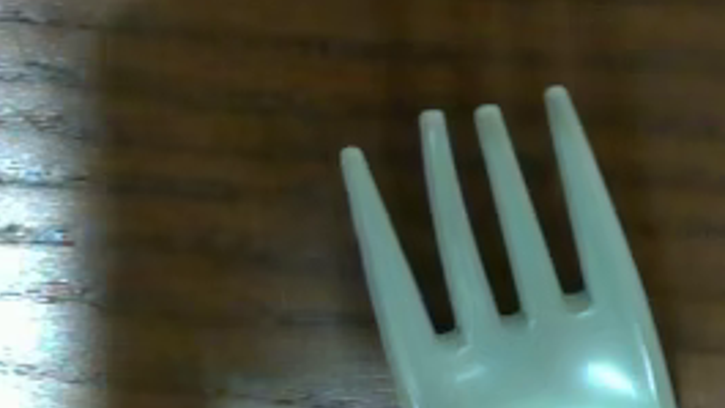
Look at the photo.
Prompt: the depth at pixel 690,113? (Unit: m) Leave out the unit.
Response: 0.078

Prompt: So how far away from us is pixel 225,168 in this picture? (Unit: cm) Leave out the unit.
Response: 8.2

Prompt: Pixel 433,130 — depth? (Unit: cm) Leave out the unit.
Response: 7.9

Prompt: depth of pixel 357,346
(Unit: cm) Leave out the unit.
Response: 8.7

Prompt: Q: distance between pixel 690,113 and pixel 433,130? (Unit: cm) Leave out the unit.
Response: 2.3

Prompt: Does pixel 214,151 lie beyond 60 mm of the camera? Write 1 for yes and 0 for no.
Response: 1

